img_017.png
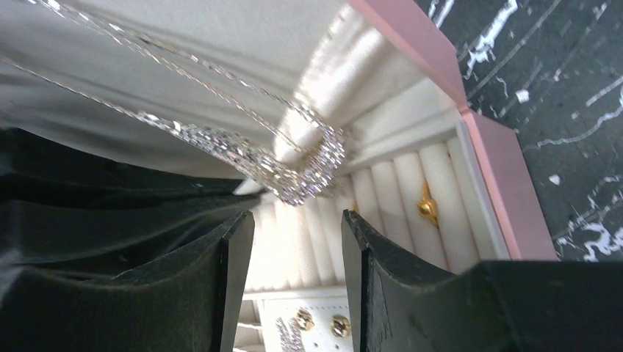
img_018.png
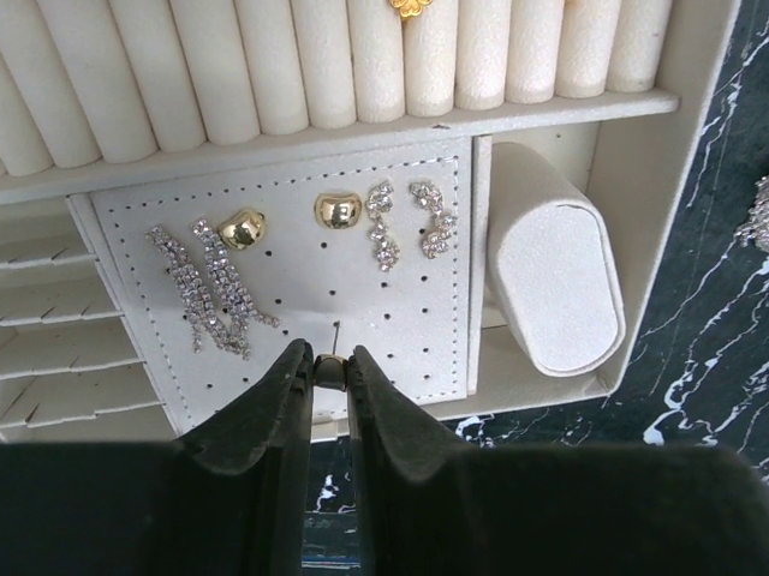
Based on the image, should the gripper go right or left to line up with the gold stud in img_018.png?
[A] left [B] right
A
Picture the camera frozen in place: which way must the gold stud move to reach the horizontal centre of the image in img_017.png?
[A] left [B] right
A
